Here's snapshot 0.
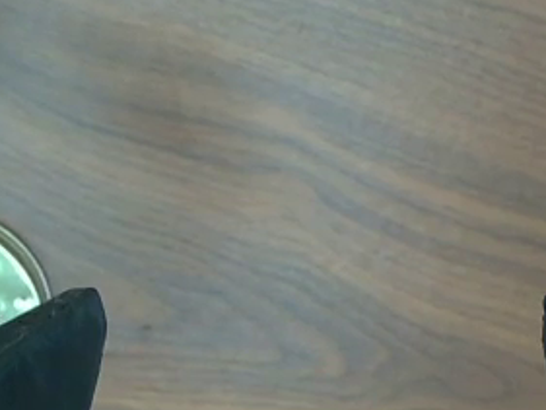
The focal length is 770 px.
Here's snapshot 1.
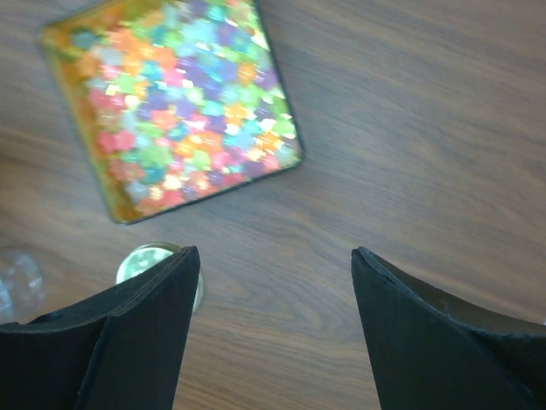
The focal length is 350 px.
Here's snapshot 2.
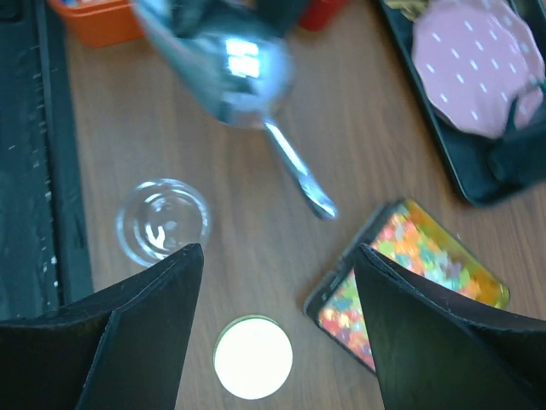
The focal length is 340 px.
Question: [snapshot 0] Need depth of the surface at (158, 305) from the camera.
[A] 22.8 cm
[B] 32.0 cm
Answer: B

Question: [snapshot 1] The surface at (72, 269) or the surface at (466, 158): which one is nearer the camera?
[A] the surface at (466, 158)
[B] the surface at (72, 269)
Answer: A

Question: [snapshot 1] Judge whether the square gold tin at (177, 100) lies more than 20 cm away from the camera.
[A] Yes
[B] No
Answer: A

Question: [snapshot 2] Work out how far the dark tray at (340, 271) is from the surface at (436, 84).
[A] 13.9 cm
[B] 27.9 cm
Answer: B

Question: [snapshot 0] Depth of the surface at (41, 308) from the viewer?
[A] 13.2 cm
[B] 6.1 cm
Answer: A

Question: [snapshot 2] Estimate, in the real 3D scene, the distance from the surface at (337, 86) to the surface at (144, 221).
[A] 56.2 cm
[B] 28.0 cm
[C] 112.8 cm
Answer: B

